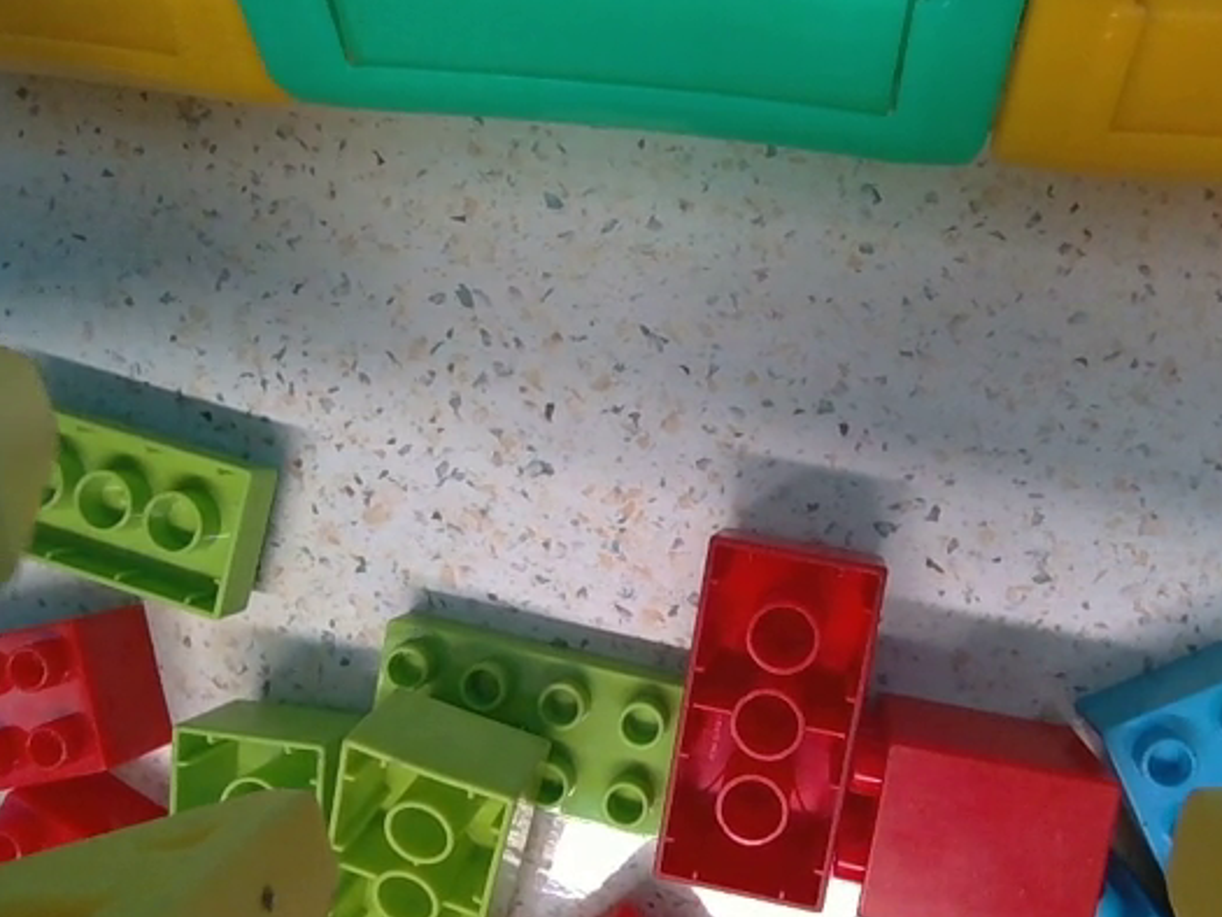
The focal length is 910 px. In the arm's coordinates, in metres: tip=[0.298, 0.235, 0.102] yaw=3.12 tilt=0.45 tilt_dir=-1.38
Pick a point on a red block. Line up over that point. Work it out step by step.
Red block: pixel (785, 629)
Spot straight below the gripper: (786, 685)
Offset right in the picture: about 0.000 m
Offset up in the picture: about 0.009 m
Picture right, in the arm's axes = (cos(yaw), sin(yaw)) = (cos(3.12), sin(3.12)) = (-1.000, 0.022)
Picture up, in the arm's axes = (-sin(yaw), cos(yaw)) = (-0.022, -1.000)
Move = offset right * picture right + offset up * picture up = 0.000 * (-1.000, 0.022) + 0.009 * (-0.022, -1.000) = (0.000, -0.009) m
Target = tip + move = (0.298, 0.235) + (0.000, -0.009) = (0.298, 0.226) m
Length of the move = sqrt(0.000^2 + (-0.009)^2) = 0.009 m
Lined up before the move (within 0.02 m)? 0.009 < 0.02, so yes
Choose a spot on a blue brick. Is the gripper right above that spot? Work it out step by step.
Blue brick: pixel (1209, 720)
Spot straight below the gripper: (786, 685)
Offset right in the picture: about 0.073 m
Offset up in the picture: about -0.006 m
Picture right, in the arm's axes = (cos(yaw), sin(yaw)) = (cos(3.12), sin(3.12)) = (-1.000, 0.022)
Picture up, in the arm's axes = (-sin(yaw), cos(yaw)) = (-0.022, -1.000)
Move = offset right * picture right + offset up * picture up = 0.073 * (-1.000, 0.022) + (-0.006) * (-0.022, -1.000) = (-0.073, 0.008) m
Target = tip + move = (0.298, 0.235) + (-0.073, 0.008) = (0.225, 0.243) m
Length of the move = sqrt((-0.073)^2 + 0.008^2) = 0.073 m
Lined up (within 0.02 m)? 0.073 >= 0.02, so no
